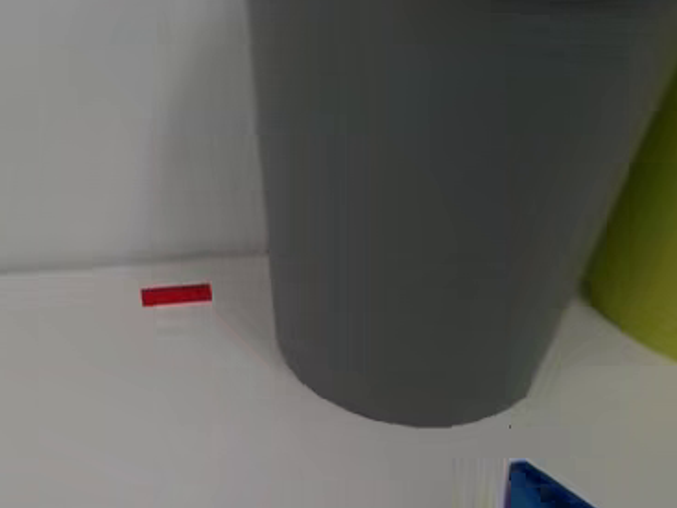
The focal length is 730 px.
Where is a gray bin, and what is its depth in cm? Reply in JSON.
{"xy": [439, 191], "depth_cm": 29.0}
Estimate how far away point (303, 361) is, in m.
0.398
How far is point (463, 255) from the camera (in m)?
0.311
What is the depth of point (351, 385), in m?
0.379
